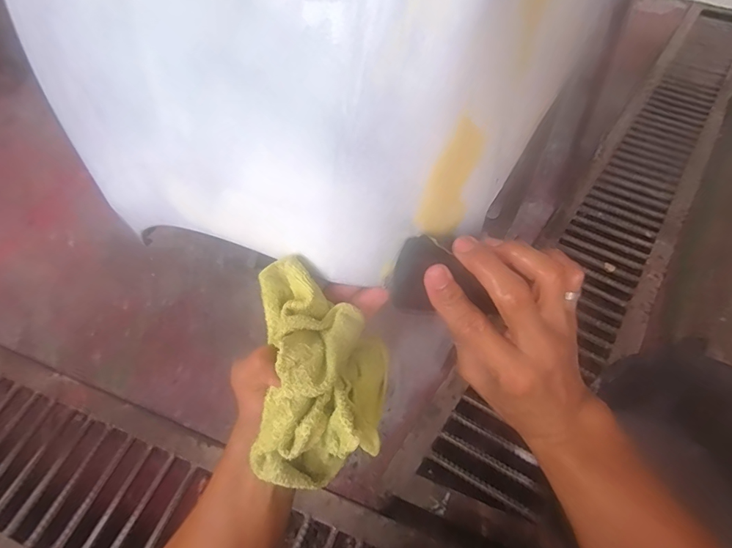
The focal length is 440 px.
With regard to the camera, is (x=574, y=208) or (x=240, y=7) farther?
(x=574, y=208)

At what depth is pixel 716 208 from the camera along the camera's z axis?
50.64 inches

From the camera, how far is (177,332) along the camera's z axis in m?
1.018

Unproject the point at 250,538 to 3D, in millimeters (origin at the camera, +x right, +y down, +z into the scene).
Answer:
(-84, 193, 319)

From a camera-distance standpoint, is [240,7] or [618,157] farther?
[618,157]

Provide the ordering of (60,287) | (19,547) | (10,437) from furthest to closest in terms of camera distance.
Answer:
(60,287) > (10,437) > (19,547)

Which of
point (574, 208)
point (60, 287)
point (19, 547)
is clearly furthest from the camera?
point (574, 208)

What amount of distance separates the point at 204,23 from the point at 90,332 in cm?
96.8

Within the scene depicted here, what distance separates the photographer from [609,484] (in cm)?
28.3

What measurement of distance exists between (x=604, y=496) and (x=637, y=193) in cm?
134.9

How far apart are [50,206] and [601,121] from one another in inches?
71.74

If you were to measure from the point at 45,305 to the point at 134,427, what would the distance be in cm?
42.4

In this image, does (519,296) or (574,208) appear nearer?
(519,296)

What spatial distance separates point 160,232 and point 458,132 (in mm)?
1102

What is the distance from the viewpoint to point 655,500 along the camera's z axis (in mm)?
279

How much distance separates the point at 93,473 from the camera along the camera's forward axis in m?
0.854

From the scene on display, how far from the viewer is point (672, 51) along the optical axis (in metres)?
1.971

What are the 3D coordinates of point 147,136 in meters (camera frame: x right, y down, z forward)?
(-0.176, -0.111, 0.353)

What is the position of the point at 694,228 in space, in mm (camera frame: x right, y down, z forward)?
(923, -129, 1232)

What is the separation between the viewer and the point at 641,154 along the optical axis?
1.517 m

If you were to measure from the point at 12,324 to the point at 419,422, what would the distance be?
0.975 m

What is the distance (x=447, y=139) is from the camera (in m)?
0.248

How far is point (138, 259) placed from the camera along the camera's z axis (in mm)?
1142
